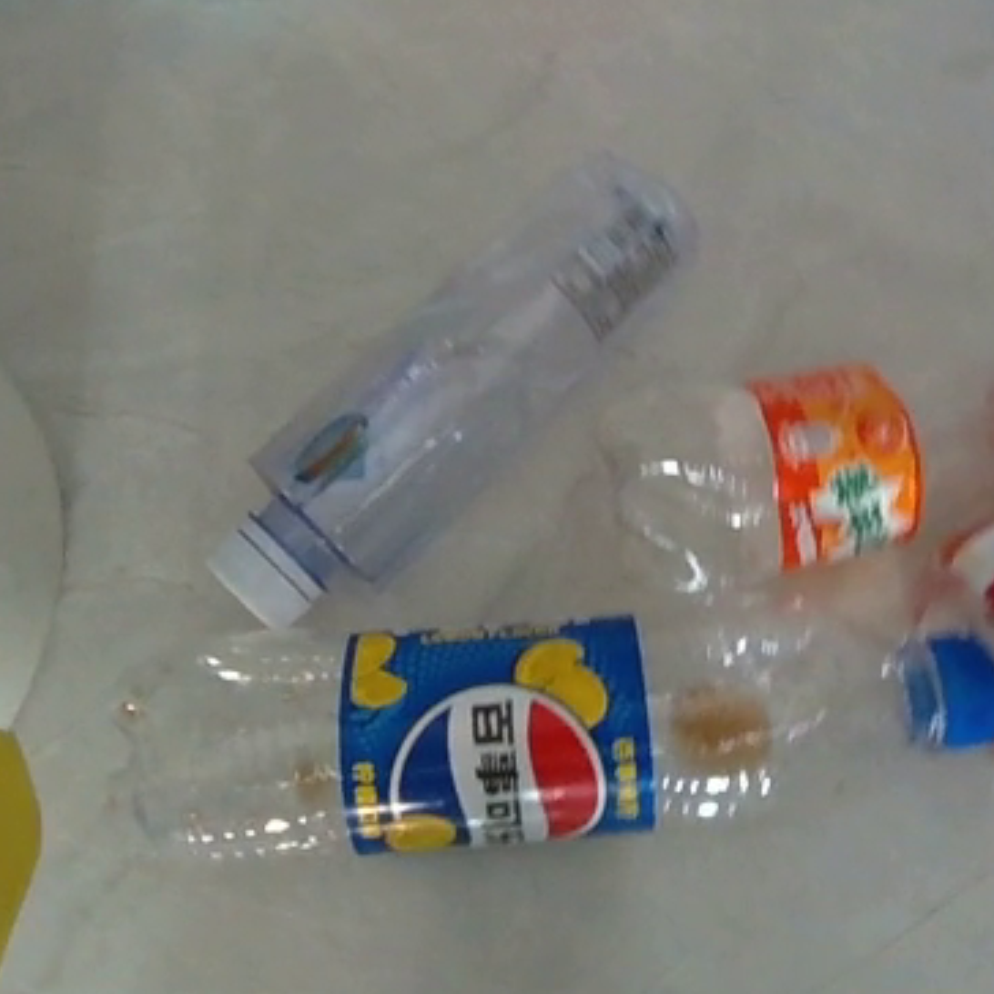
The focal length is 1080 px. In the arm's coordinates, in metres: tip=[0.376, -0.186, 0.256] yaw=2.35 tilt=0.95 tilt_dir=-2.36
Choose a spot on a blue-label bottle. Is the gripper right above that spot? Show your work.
Blue-label bottle: pixel (498, 741)
Going straight down, the gripper lands at: (573, 901)
Gap right in the picture ~ -0.017 m
Gap up in the picture ~ 0.034 m
Picture right, in the arm's axes = (cos(yaw), sin(yaw)) = (cos(2.35), sin(2.35)) = (-0.703, 0.711)
Picture up, in the arm's axes = (-sin(yaw), cos(yaw)) = (-0.711, -0.703)
Move = gap right * picture right + gap up * picture up = -0.017 * (-0.703, 0.711) + 0.034 * (-0.711, -0.703) = (-0.012, -0.036) m
New position = tip + move = (0.376, -0.186) + (-0.012, -0.036) = (0.364, -0.222) m
Distance to move = sqrt((-0.012)**2 + (-0.036)**2) = 0.038 m
Lined up (within 0.02 m)? 0.038 >= 0.02, so no
